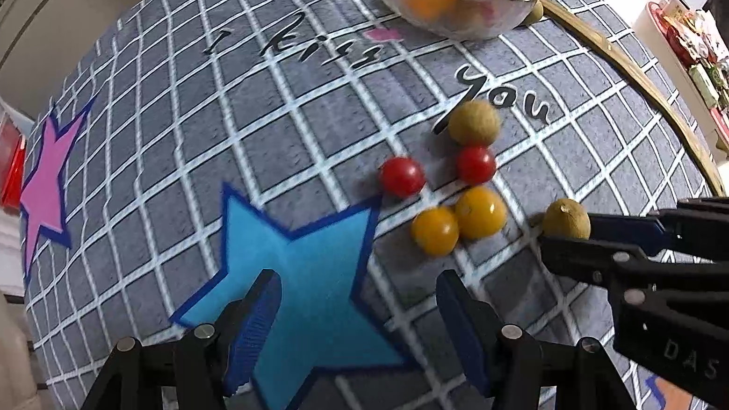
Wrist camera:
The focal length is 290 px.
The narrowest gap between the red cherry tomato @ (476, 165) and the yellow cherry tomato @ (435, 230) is 1.9cm.
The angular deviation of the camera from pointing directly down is 15 deg.
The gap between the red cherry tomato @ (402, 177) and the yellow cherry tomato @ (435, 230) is 1.0cm.
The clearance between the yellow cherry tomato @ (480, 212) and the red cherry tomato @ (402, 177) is 1.8cm.
